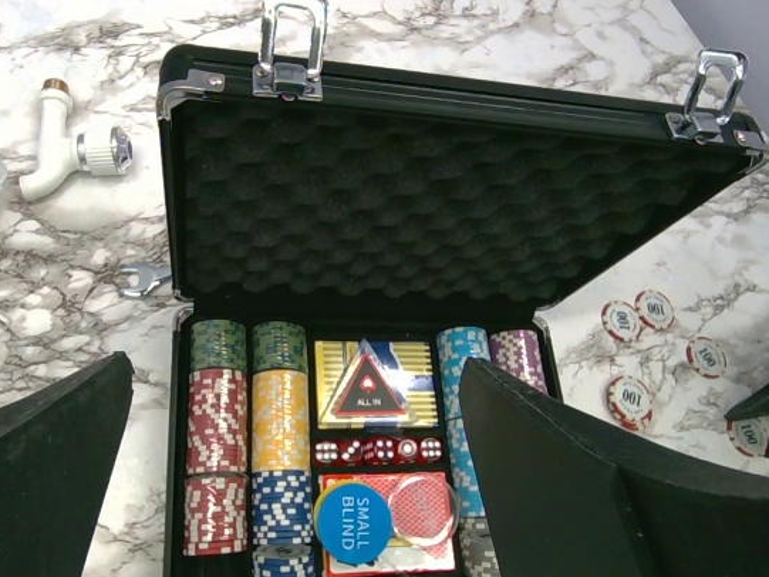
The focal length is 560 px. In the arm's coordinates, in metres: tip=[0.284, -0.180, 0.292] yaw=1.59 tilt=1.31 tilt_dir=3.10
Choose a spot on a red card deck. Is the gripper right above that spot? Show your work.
Red card deck: pixel (407, 559)
Spot straight below the gripper: (237, 478)
Gap right in the picture ≈ 0.117 m
Gap up in the picture ≈ -0.048 m
Picture right, in the arm's axes = (cos(yaw), sin(yaw)) = (cos(1.59), sin(1.59)) = (-0.019, 1.000)
Picture up, in the arm's axes = (-sin(yaw), cos(yaw)) = (-1.000, -0.019)
Move = gap right × picture right + gap up × picture up = 0.117 × (-0.019, 1.000) + (-0.048) × (-1.000, -0.019) = (0.046, 0.118) m
Goal = tip + move = (0.284, -0.180) + (0.046, 0.118) = (0.330, -0.062) m
Distance to move = √(0.046² + 0.118²) = 0.127 m
Lined up (within 0.02 m)? 0.127 ≥ 0.02, so no
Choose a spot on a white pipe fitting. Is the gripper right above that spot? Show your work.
White pipe fitting: pixel (73, 161)
Spot straight below the gripper: (237, 478)
Gap right in the picture ≈ -0.143 m
Gap up in the picture ≈ 0.243 m
Picture right, in the arm's axes = (cos(yaw), sin(yaw)) = (cos(1.59), sin(1.59)) = (-0.019, 1.000)
Picture up, in the arm's axes = (-sin(yaw), cos(yaw)) = (-1.000, -0.019)
Move = gap right × picture right + gap up × picture up = -0.143 × (-0.019, 1.000) + 0.243 × (-1.000, -0.019) = (-0.240, -0.148) m
Goal = tip + move = (0.284, -0.180) + (-0.240, -0.148) = (0.044, -0.328) m
Distance to move = √((-0.240)² + (-0.148)²) = 0.282 m
Lined up (within 0.02 m)? 0.282 ≥ 0.02, so no
